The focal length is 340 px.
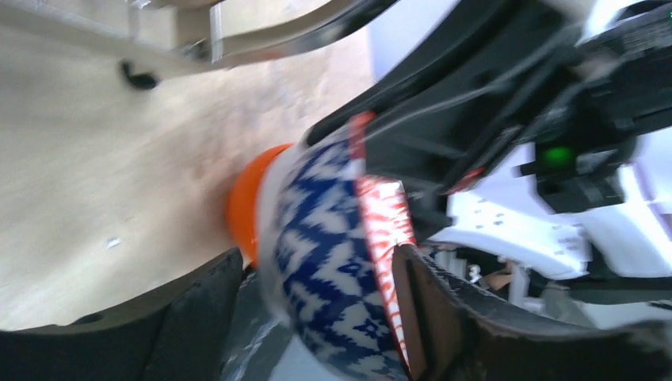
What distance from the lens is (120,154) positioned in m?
0.21

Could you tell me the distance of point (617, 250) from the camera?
1.169 ft

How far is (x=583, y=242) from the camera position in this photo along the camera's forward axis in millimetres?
425

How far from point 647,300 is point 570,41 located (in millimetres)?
390

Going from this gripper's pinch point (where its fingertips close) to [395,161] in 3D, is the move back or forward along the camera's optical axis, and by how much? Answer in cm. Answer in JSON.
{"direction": "forward", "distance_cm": 2.1}

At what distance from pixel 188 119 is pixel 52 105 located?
0.282 ft

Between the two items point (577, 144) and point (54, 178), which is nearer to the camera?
point (54, 178)

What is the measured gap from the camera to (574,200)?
0.867 ft

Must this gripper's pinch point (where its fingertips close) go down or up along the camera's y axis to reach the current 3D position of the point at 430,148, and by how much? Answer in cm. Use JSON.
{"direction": "up", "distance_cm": 4.8}

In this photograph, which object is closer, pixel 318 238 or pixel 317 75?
pixel 318 238

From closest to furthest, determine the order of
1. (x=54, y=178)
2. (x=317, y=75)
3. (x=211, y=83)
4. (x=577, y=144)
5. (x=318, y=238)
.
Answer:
(x=318, y=238)
(x=54, y=178)
(x=577, y=144)
(x=211, y=83)
(x=317, y=75)

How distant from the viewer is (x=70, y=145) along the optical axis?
182 millimetres

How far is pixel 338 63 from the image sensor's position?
0.49 meters

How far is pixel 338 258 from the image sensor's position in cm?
14.0

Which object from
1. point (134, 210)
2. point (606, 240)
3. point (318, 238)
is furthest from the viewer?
point (606, 240)

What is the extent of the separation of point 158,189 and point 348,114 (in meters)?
0.15

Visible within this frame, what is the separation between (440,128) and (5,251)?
0.22m

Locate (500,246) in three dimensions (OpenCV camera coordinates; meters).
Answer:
(0.195, 0.064, 0.415)

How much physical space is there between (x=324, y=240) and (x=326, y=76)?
35.4cm

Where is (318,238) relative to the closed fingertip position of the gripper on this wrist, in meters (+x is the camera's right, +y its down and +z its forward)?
(-0.002, -0.006, -0.004)

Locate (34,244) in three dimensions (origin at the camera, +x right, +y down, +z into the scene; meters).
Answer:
(-0.154, 0.026, 0.170)

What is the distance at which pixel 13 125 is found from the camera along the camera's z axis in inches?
6.33

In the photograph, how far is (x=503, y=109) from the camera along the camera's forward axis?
0.16 m

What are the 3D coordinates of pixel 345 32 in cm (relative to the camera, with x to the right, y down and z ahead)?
(0.2, -7.8, 16.5)

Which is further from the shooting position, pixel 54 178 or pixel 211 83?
pixel 211 83

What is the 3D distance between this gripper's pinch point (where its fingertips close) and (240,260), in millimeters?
37

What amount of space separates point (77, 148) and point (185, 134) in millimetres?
74
